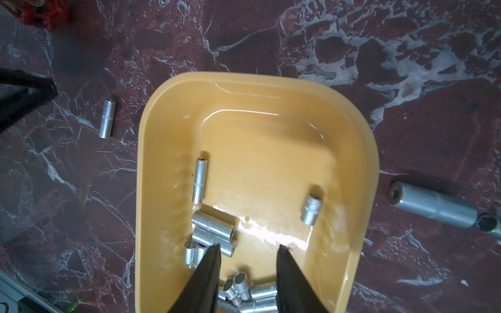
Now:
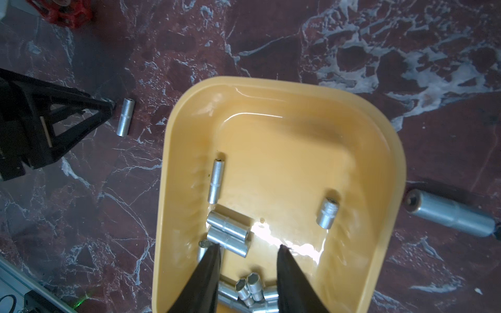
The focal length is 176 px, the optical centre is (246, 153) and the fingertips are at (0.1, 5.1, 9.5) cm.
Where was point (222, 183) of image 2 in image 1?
[206, 182]
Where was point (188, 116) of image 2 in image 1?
[163, 114]
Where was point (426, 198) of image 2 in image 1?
[408, 190]
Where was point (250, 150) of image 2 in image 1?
[232, 148]
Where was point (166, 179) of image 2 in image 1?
[142, 180]
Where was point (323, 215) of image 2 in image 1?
[307, 211]
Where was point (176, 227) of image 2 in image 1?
[160, 229]
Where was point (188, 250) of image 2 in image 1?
[174, 251]
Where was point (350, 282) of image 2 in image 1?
[332, 278]
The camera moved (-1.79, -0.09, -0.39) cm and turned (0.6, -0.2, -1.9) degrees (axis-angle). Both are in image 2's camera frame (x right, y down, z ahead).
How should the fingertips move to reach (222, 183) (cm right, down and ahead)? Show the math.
Match in image 1: (206, 182)
Lens distortion: small
Without the rotation = (206, 182) rotated by (-0.6, 0.2, 1.9) degrees = (206, 183)
Parallax in x = 206 - 222 = -16 px
Pixels from centre = 206 - 246 = -40 px
Depth = (focal length * move right - pixels from centre * move ahead) / parallax = (176 * (-1.79) - (-40) * (-0.39)) / (-16) = (-315.04 - 15.6) / (-16) = -330.64 / (-16) = 20.7 cm
Right of the camera ~ -2.8 cm
Down from the camera ~ 3.2 cm
Offset = (right, down, depth) - fingertips = (-2.8, 3.2, 20.7) - (0.1, 5.1, 9.5) = (-2.9, -1.9, 11.2) cm
Between the fingers? no
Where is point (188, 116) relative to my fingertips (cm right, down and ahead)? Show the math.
Match in image 1: (163, 114)
Lens distortion: small
Without the rotation = (163, 114) rotated by (-0.6, 0.2, 1.9) degrees = (165, 113)
Parallax in x = 165 - 188 = -23 px
Pixels from centre = 165 - 246 = -81 px
Depth = (focal length * move right - pixels from centre * move ahead) / parallax = (176 * (-1.79) - (-81) * (-0.39)) / (-23) = (-315.04 - 31.59) / (-23) = -346.63 / (-23) = 15.1 cm
Right of the camera ~ -5.0 cm
Down from the camera ~ -2.9 cm
Offset = (right, down, depth) - fingertips = (-5.0, -2.9, 15.1) - (0.1, 5.1, 9.5) = (-5.1, -8.0, 5.6) cm
Between the fingers? no
